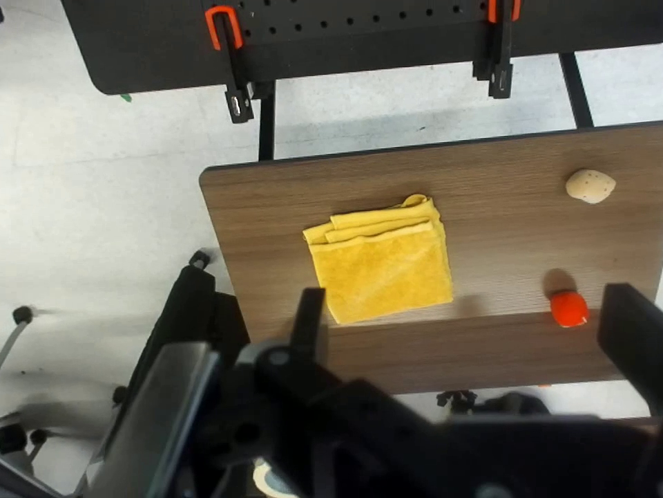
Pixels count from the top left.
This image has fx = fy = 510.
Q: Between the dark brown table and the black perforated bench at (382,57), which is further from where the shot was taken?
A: That's the dark brown table.
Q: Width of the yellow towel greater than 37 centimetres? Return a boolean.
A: false
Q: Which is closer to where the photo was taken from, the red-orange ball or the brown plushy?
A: The brown plushy is nearer the lens.
